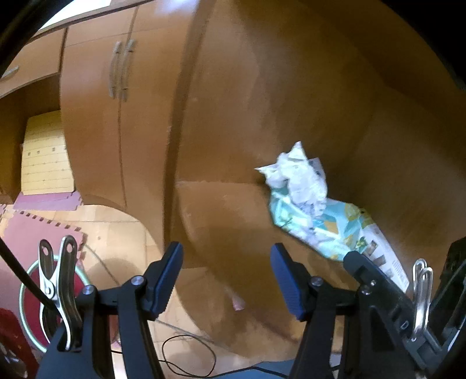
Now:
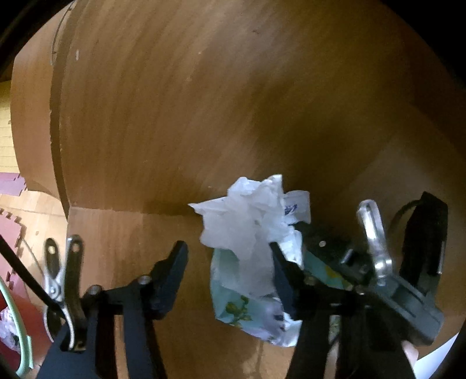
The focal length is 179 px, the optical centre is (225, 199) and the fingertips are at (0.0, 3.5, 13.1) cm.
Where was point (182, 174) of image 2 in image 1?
[245, 153]
